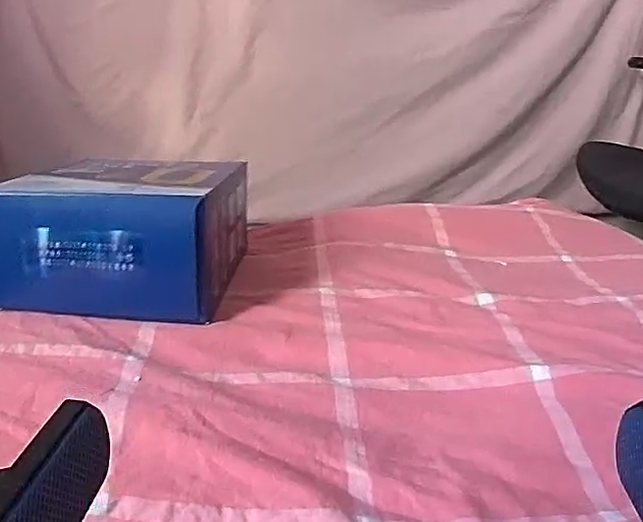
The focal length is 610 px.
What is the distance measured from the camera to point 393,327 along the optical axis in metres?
0.350

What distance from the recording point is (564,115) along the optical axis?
132.5 centimetres

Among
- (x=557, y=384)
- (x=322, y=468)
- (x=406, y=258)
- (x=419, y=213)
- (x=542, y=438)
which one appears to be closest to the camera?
(x=322, y=468)

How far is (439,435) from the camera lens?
10.33 inches

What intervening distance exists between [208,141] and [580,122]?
0.880m

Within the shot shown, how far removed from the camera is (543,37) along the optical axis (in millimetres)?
1265

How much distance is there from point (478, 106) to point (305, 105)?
1.304ft

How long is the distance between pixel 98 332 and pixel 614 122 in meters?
1.370

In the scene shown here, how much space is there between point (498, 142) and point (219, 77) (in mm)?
663

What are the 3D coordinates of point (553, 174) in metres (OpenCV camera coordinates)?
(0.558, -0.207, 1.371)

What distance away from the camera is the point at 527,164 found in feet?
4.482

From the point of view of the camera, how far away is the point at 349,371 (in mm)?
307

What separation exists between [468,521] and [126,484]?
13.3cm

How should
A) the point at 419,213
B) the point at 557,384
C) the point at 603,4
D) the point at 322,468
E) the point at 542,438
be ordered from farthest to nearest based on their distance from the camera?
the point at 603,4, the point at 419,213, the point at 557,384, the point at 542,438, the point at 322,468

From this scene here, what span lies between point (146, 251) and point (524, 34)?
1.220 meters

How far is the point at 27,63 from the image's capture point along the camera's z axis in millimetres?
1228

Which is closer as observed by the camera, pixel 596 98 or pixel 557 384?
pixel 557 384

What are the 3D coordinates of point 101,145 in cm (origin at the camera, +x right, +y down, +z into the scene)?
(-51.4, -26.5, 132.4)

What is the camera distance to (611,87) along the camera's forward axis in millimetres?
1292

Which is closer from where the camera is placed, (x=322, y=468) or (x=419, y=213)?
(x=322, y=468)

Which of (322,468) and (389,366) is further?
(389,366)

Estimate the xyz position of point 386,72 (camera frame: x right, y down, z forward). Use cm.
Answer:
(14.5, -42.5, 130.9)

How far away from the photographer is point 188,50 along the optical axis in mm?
1273
